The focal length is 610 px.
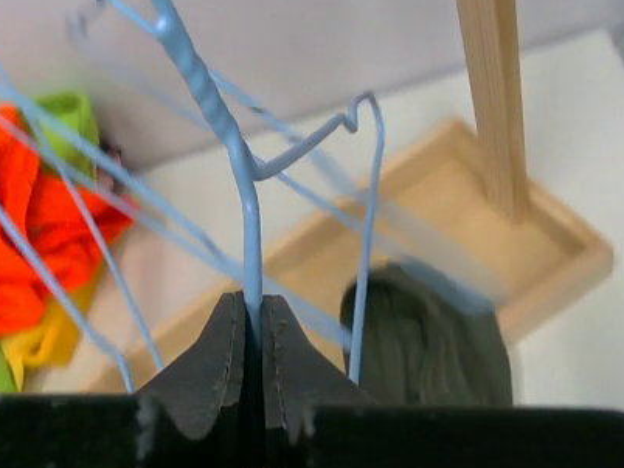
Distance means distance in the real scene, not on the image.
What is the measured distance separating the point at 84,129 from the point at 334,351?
1.464 ft

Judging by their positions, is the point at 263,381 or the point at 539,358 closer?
the point at 263,381

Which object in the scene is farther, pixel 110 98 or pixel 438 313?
pixel 110 98

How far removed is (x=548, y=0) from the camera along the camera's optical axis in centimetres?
76.3

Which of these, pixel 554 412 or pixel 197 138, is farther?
pixel 197 138

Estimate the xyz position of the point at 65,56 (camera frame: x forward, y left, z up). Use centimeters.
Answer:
(71.8, 31.2, 22.3)

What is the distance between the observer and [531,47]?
0.794 m

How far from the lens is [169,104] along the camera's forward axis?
0.787 meters

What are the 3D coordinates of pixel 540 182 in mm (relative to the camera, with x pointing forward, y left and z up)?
(683, -250, 57)

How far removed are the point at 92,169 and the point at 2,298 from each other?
23.7 cm

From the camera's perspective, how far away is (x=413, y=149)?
70.1cm

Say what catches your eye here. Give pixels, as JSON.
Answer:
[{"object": "blue hanger", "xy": [166, 24]}]

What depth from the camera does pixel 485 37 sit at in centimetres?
45.4

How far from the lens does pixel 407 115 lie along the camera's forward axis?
81.4cm

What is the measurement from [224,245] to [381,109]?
0.288m

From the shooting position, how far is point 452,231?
2.224 ft

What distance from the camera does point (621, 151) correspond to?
0.678 meters

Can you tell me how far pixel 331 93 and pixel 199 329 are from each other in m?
0.368
